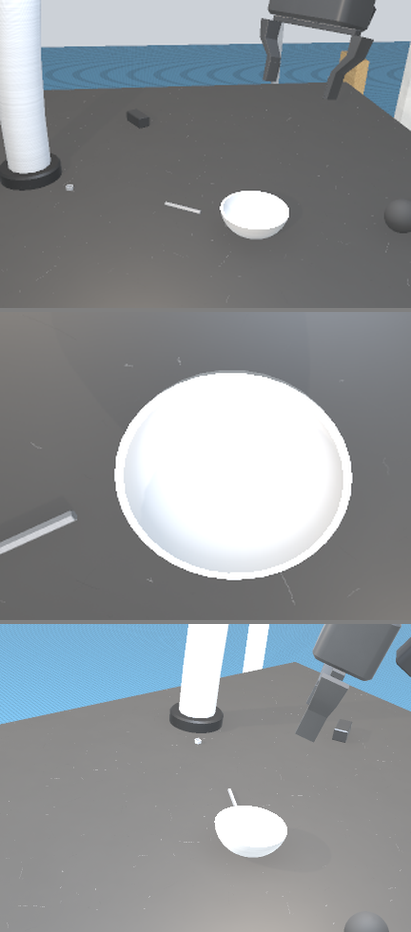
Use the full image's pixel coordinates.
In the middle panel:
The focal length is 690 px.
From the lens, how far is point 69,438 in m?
0.282

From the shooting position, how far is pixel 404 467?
0.909 ft

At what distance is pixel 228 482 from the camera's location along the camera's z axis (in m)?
0.282

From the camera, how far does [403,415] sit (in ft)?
0.874

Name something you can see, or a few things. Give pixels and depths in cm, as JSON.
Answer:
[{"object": "bowl", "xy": [233, 474], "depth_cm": 28.0}]
